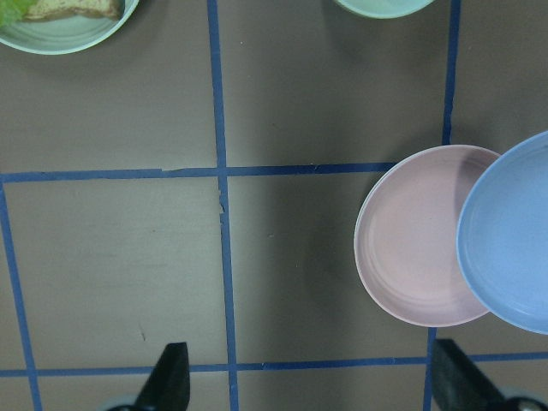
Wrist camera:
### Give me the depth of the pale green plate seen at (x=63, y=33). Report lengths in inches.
It's 15.3 inches away.

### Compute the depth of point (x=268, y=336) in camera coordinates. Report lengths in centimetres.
Estimated at 47.6 centimetres.

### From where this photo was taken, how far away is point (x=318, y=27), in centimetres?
I'd say 40.2 centimetres.

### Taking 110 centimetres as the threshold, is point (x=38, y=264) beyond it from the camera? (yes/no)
no

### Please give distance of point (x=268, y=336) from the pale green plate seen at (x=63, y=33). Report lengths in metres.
That's roughly 0.391 metres.

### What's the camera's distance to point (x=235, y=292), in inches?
That's 18.2 inches.

